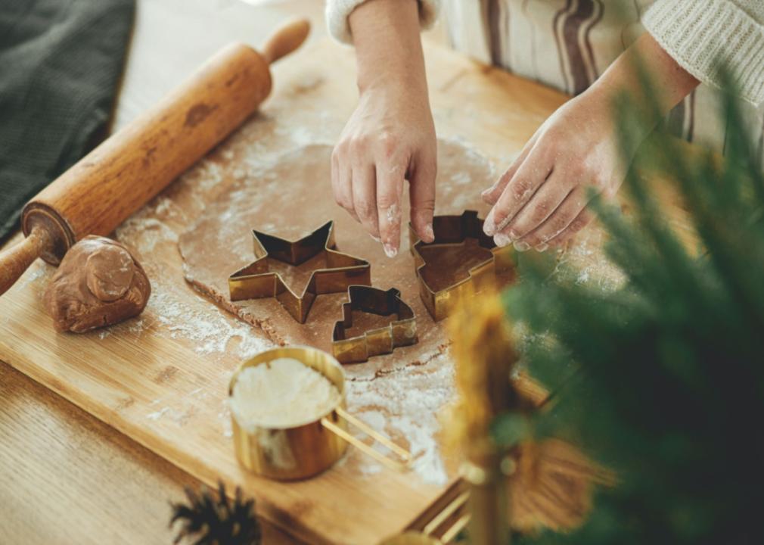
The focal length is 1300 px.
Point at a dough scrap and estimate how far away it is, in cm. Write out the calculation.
Location: (96, 287)
Edges: (48, 312), (138, 263)
Size in the image = √((138 − 48)² + (312 − 263)²) = 102 px
Real size ≈ 6.7 cm
Depth = focal length × real size / size in the image = 1300 × 6.7 / 102 = 85.4 cm
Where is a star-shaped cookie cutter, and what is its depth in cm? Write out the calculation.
Location: (297, 256)
Edges: (228, 279), (368, 262)
Size in the image = √((368 − 228)² + (279 − 262)²) = 141 px
Real size ≈ 9.5 cm
Depth = focal length × real size / size in the image = 1300 × 9.5 / 141 = 87.6 cm
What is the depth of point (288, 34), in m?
1.117
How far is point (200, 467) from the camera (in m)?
0.779
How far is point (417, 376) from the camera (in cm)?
81.9
